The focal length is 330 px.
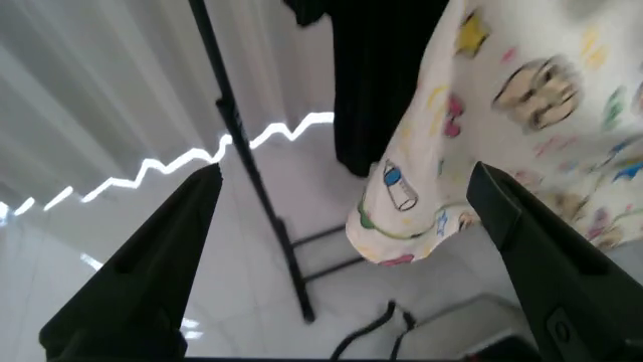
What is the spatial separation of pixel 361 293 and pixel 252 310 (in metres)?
0.37

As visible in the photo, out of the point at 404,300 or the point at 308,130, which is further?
the point at 308,130

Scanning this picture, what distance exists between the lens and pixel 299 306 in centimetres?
108.7

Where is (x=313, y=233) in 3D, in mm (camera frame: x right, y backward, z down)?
(-17, -1258, 189)

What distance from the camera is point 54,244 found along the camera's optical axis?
1262 millimetres

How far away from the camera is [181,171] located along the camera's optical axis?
1.43 metres

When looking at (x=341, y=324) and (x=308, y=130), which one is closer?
(x=341, y=324)

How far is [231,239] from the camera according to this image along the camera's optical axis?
125.7 cm

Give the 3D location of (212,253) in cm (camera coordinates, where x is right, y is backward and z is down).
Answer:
(-39.7, -122.8, 26.0)

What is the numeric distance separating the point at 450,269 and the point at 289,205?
0.64 metres

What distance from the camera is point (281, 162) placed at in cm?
143.5

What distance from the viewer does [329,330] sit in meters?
1.06

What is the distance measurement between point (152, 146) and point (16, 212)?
23.53 inches

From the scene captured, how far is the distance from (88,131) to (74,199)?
0.36 m

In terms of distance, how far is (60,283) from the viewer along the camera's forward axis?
118.2cm

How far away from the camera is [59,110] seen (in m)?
1.09

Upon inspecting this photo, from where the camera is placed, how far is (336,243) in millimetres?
1234

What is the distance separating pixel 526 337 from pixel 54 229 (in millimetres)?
1646

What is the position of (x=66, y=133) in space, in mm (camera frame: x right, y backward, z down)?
(-910, -1171, -187)

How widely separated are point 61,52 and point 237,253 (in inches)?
32.88
